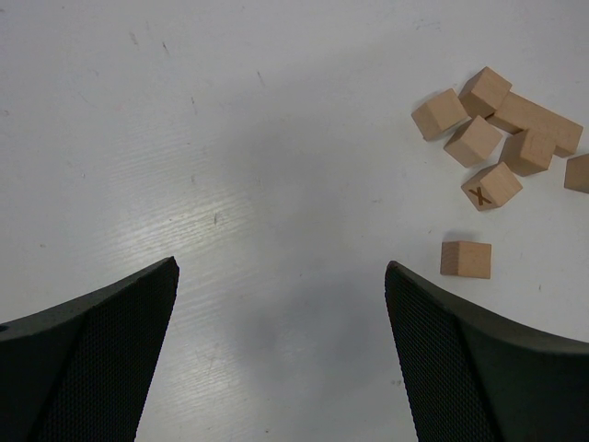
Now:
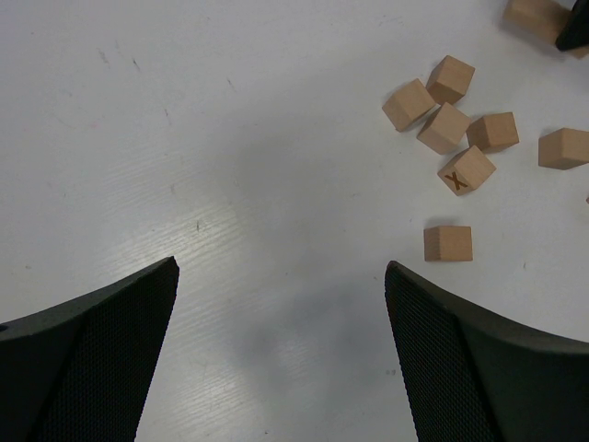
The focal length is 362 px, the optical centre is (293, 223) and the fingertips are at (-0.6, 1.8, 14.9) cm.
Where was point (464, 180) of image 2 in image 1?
[488, 197]
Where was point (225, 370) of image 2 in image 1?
[231, 366]
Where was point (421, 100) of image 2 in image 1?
[454, 111]
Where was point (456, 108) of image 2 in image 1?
[487, 122]
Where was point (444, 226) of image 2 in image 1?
[464, 242]
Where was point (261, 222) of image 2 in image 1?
[280, 220]
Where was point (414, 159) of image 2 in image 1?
[439, 170]
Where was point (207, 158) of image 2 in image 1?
[230, 151]
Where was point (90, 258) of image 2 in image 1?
[105, 242]
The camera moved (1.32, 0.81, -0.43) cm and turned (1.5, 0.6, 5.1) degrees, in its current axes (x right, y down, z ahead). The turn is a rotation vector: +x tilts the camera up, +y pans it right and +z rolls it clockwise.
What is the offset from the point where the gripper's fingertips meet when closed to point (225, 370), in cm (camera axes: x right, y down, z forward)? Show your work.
Same point in image 1: (231, 366)
Lens distortion: small, but the point shifts too little to triangulate reliably
Depth by eye ≈ 30.0 cm
Right of the camera = (x - centre x) · depth / focal length = (225 - 293) · 30.0 / 362 = -5.6 cm
Down from the camera = (y - centre y) · depth / focal length = (370 - 223) · 30.0 / 362 = 12.2 cm
From the fingertips = (right, down, depth) - fingertips = (-5.6, 12.2, 30.0) - (-0.6, 1.8, 14.9) = (-5.0, 10.4, 15.1) cm
Between the fingers? no
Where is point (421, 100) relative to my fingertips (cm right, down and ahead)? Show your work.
Same point in image 1: (454, 111)
Lens distortion: small
Corrected for the turn = (454, 111) rotated by (-1.5, -0.6, -5.1) degrees = (438, 108)
Disparity in x = 438 - 421 = 17 px
Pixels from centre = 438 - 293 = 145 px
Depth = (focal length · move right - pixels from centre · move ahead) / disparity = (362 · 1.32 - 145 · (-0.43)) / 17 = (477.84 - (-62.35)) / 17 = 540.19 / 17 = 31.8 cm
Right of the camera ≈ 11.4 cm
Down from the camera ≈ -10.9 cm
From the fingertips = (right, down, depth) - fingertips = (11.4, -10.9, 31.8) - (-0.6, 1.8, 14.9) = (12.0, -12.7, 16.9) cm
Between the fingers? no
